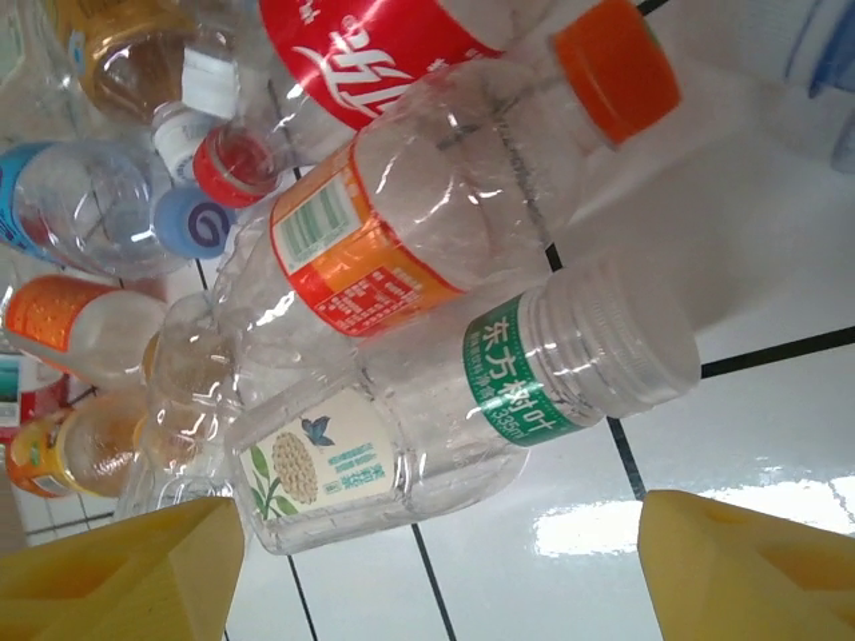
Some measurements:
With x counting up from the image's left edge, would assigning the red label located at <357, 59>'s x to the white ribbed cap located at <209, 79> by mistake give an x that is too large or too small? -> too large
A lid slides in horizontally and hides the white ribbed cap located at <209, 79> only after hiding the red label located at <357, 59>. From which side of the image does it enter: right or left? -> right
